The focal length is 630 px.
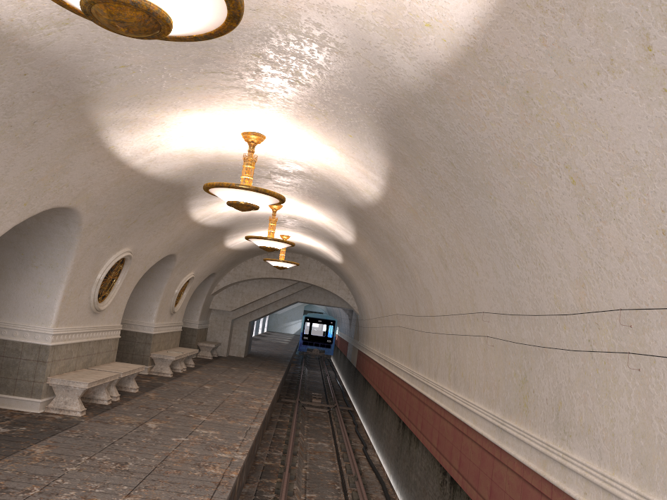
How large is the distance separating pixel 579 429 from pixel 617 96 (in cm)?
233

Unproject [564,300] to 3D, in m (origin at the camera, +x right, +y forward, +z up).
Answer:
(1.54, 4.18, -0.33)

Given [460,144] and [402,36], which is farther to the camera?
[460,144]

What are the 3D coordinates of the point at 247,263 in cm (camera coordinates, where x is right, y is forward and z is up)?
(-303, 2190, -47)

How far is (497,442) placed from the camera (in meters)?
5.68

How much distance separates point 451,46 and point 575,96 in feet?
2.97

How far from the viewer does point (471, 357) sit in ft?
22.5

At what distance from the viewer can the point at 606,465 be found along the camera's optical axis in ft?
12.2

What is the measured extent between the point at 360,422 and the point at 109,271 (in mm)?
10241

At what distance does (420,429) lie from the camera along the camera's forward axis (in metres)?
9.40

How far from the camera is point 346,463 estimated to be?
41.5 feet

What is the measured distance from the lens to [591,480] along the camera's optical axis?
151 inches

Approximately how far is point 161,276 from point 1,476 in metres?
9.15

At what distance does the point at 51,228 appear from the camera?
28.5ft

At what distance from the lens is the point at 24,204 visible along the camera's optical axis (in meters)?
6.87

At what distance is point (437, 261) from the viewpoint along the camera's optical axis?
7424 mm

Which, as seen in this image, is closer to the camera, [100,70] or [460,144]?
[460,144]

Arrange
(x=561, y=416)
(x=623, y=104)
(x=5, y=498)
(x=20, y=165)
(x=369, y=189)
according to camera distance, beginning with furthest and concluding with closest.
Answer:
(x=369, y=189) > (x=20, y=165) > (x=5, y=498) > (x=561, y=416) > (x=623, y=104)

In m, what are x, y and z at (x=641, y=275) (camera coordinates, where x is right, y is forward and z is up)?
(1.55, 3.16, -0.13)

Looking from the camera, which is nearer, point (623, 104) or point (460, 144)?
point (623, 104)

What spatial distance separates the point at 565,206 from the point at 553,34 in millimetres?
1180

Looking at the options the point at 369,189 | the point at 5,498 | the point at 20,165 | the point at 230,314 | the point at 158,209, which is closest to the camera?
the point at 5,498

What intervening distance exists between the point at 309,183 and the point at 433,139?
4.89 meters
